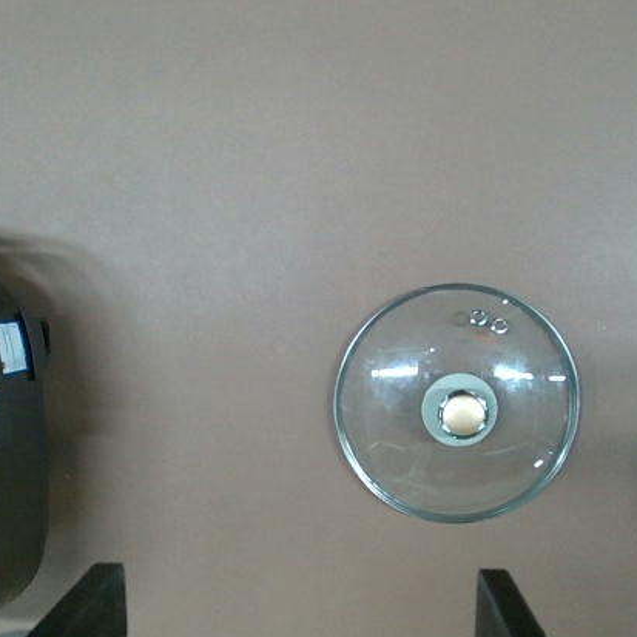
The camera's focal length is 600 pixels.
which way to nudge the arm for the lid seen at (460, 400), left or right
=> right
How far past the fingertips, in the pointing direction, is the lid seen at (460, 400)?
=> approximately 38 centimeters
